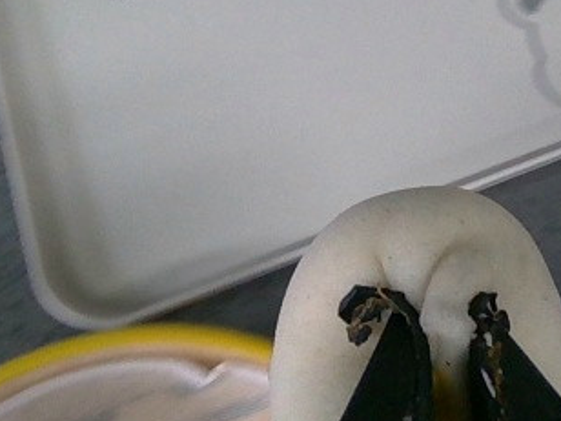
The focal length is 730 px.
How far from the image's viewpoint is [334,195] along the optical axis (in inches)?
13.02

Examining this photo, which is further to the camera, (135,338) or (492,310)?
(135,338)

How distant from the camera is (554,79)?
13.71 inches

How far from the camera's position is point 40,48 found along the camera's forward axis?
39.2 cm

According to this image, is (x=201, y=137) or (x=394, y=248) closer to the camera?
(x=394, y=248)

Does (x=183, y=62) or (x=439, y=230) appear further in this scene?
(x=183, y=62)

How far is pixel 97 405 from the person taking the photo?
0.27 meters

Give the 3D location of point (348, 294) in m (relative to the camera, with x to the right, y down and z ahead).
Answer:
(0.010, 0.012, 0.101)

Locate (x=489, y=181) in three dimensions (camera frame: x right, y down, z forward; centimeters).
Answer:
(9.5, -1.3, 32.3)

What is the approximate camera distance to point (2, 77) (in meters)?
0.38

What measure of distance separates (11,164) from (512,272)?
29.4 centimetres

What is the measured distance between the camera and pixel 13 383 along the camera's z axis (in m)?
0.26

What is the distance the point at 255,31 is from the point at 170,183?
0.322 feet

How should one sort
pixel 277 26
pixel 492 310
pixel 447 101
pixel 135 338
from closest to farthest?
1. pixel 492 310
2. pixel 135 338
3. pixel 447 101
4. pixel 277 26

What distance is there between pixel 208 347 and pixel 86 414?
58 mm

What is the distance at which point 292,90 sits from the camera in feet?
1.19

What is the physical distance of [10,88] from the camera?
0.38m

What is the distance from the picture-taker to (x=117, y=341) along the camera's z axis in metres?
0.25

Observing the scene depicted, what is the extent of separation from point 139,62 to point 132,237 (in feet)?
0.33

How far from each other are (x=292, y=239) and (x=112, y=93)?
125mm

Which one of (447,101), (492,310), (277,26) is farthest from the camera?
(277,26)

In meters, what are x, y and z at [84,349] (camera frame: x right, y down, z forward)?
(-0.064, 0.046, 0.252)

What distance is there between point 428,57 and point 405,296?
0.29 meters
